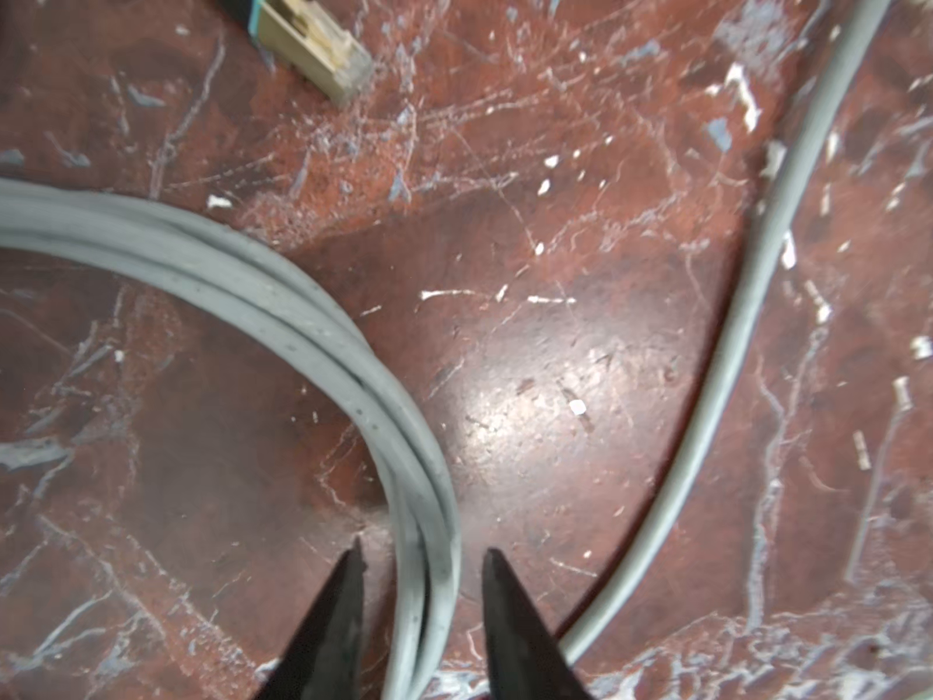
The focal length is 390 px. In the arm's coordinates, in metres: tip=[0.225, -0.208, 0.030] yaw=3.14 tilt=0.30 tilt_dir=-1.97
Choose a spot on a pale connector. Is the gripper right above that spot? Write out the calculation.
Pale connector: pixel (315, 51)
Where the gripper would land: (412, 539)
Error right in the picture ≈ -0.019 m
Error up in the picture ≈ 0.108 m
Picture right, in the arm's axes = (cos(yaw), sin(yaw)) = (cos(3.14), sin(3.14)) = (-1.000, 0.002)
Picture up, in the arm's axes = (-sin(yaw), cos(yaw)) = (-0.002, -1.000)
Move = error right · picture right + error up · picture up = -0.019 · (-1.000, 0.002) + 0.108 · (-0.002, -1.000) = (0.019, -0.108) m
Goal = tip + move = (0.225, -0.208) + (0.019, -0.108) = (0.244, -0.316) m
Distance to move = √(0.019² + (-0.108)²) = 0.110 m
Lined up (within 0.02 m)? 0.110 ≥ 0.02, so no
